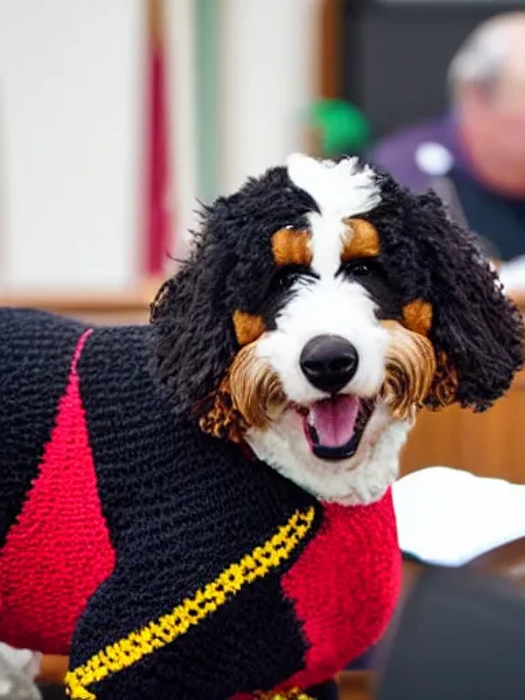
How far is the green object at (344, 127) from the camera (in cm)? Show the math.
Opposite edges: (310, 122), (369, 123)
Physical size ≈ 11.9 cm
Apparent size = √((369 - 310)² + (123 - 122)²) = 59 px
Focal length ≈ 3160 px
Distance = focal length × physical size / apparent size = 3160 × 11.9 / 59 = 637.4 cm
